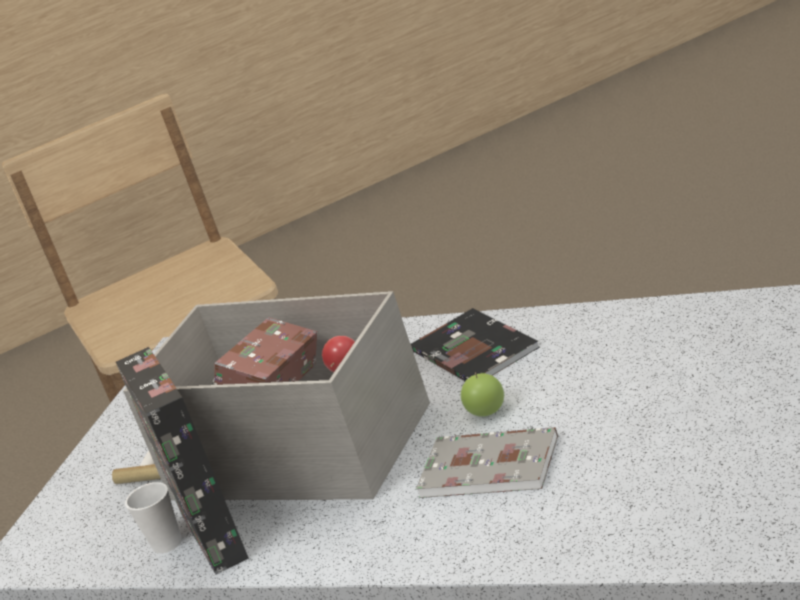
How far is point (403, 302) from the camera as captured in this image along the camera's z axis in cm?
445.6

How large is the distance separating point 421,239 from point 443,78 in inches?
27.24

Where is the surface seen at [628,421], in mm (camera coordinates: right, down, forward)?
(352, 187, 2508)

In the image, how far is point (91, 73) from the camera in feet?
15.578

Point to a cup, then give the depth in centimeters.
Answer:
[155, 516], 252.0 centimeters

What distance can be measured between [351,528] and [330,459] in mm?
113

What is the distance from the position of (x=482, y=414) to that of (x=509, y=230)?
6.831ft

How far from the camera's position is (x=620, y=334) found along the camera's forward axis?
107.86 inches

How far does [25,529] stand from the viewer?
274.5cm

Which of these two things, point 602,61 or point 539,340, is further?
point 602,61

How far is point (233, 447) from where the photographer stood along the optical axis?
8.438 feet

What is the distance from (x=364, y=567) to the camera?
237.6 centimetres

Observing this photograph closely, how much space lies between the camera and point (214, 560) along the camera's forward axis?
2.457 meters

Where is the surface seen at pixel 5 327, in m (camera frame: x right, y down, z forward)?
(-1.188, 0.083, 4.898)

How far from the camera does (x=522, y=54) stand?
529.1cm

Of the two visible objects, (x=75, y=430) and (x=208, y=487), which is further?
(x=75, y=430)

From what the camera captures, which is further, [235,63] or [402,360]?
[235,63]

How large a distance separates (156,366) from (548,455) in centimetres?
60.9
